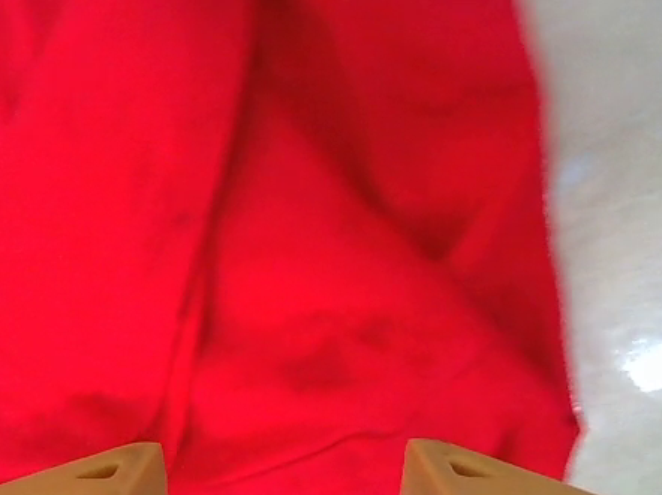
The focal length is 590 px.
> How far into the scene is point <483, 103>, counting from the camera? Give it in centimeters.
15.2cm or so.
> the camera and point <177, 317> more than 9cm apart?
yes
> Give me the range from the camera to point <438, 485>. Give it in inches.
Roughly 3.0in.
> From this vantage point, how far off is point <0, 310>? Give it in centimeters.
The depth is 18.8cm.
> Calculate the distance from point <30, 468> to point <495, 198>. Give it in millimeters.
~173mm
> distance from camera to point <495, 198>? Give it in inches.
Its depth is about 6.1in.
